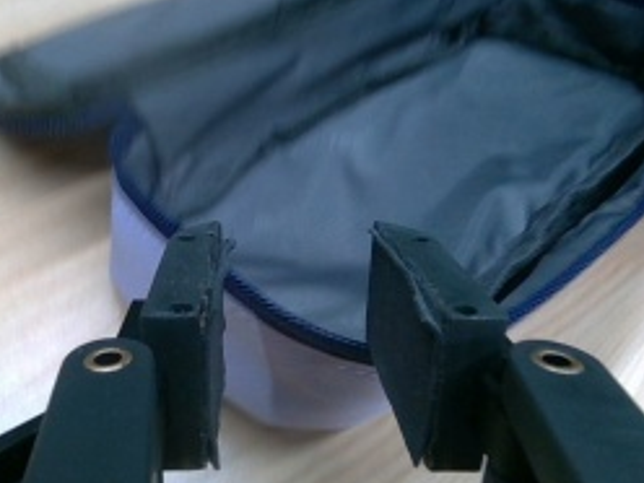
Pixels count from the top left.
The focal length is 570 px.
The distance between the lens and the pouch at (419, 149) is 8.6 in.
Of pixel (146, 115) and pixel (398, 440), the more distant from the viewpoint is pixel (146, 115).
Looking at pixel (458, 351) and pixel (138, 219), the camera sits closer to pixel (458, 351).
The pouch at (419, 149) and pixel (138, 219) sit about 4.7 in from each other.
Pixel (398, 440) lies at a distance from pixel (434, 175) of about 3.9 in.
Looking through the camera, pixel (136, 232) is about 5.6 in away.
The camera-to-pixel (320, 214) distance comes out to 7.6 in.
